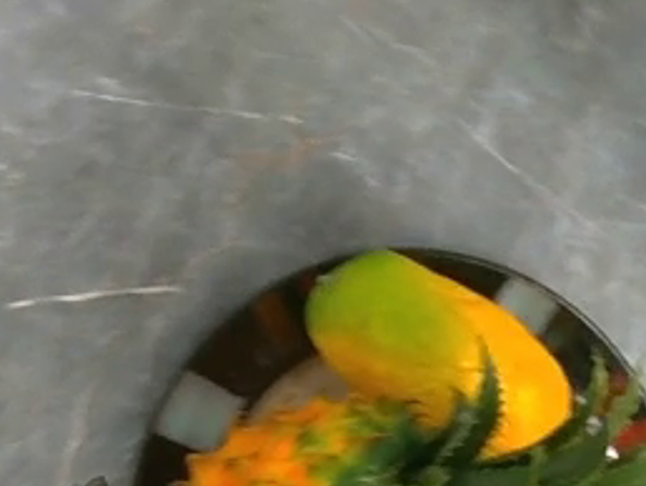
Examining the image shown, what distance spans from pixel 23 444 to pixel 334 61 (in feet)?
0.68

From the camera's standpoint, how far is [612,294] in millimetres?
434

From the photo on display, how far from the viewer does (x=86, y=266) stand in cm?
41.6

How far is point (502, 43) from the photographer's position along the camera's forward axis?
0.45m

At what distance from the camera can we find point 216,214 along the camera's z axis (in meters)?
0.42

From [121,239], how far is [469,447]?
191mm

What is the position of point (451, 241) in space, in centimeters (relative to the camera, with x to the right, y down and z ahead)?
(5.7, 0.0, 43.2)

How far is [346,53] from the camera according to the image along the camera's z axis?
0.45 metres

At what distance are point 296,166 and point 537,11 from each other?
0.436ft

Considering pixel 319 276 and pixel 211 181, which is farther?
pixel 211 181

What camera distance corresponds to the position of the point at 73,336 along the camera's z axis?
0.41 m

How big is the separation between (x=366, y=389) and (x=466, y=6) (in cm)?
19.2

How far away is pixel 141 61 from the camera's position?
1.429 feet

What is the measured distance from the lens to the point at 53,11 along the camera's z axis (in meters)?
0.44

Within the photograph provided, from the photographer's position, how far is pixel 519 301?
40.3 cm

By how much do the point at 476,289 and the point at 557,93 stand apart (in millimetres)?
108

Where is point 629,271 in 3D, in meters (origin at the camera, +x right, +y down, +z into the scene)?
(0.139, 0.013, 0.437)

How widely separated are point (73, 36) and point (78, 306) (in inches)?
4.50

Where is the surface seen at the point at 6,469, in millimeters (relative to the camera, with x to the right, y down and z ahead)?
(-127, 91, 396)
